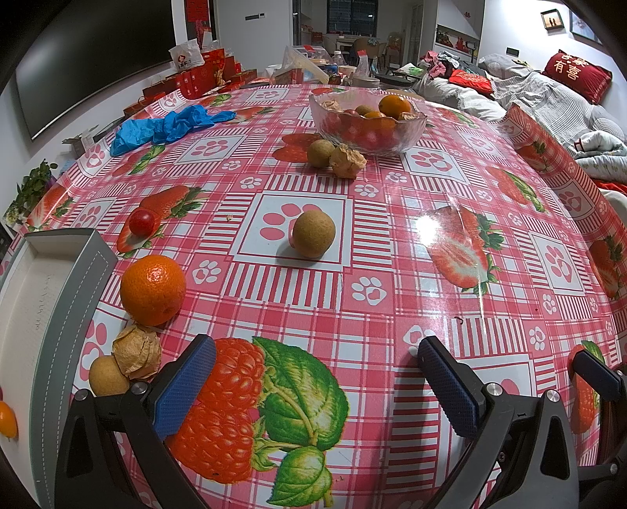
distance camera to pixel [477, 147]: 27 centimeters
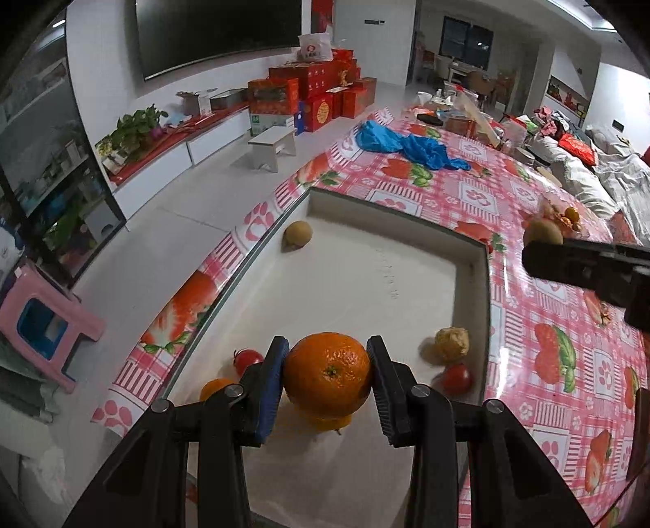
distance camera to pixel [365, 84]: 212 centimeters
